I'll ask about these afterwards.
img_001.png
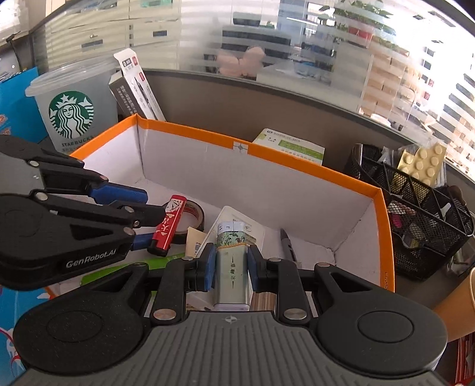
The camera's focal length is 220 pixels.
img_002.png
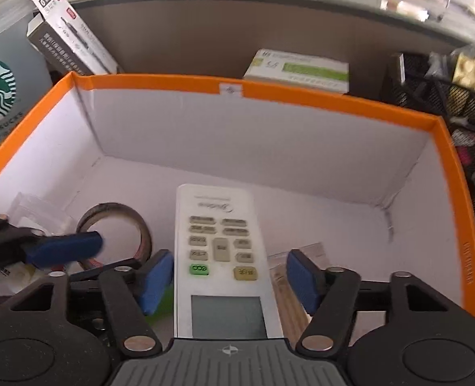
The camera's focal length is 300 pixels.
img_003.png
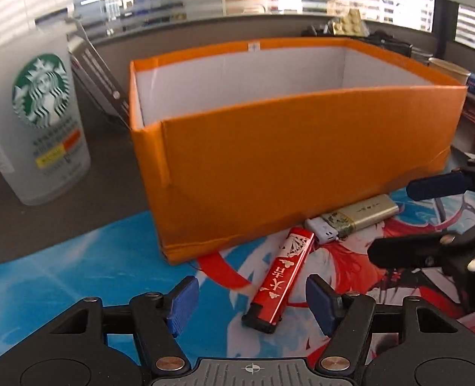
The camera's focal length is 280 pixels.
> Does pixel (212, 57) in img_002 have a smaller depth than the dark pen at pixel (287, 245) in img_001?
No.
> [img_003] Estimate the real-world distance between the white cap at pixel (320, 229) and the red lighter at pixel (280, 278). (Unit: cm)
About 5.2 centimeters.
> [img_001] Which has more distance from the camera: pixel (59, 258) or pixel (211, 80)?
Pixel (211, 80).
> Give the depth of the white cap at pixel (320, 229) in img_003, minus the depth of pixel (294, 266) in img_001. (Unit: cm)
10.5 centimeters.
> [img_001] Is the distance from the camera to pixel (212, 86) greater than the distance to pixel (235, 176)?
Yes.
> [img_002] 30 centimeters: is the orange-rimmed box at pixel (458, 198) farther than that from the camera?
No.
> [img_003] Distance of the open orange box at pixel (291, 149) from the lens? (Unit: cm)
About 16.3 centimeters.
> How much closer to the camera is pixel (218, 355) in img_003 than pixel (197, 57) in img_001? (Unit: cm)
15.5 centimeters.
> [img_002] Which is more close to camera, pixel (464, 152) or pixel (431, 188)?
Pixel (431, 188).
